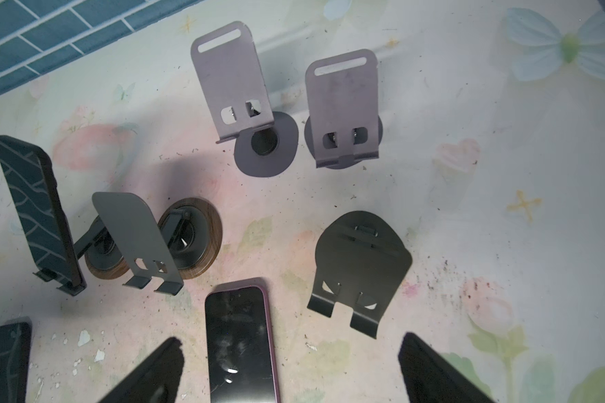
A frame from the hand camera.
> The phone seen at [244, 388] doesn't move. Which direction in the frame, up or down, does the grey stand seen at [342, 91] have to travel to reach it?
Down
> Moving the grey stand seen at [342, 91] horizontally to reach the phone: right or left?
Left
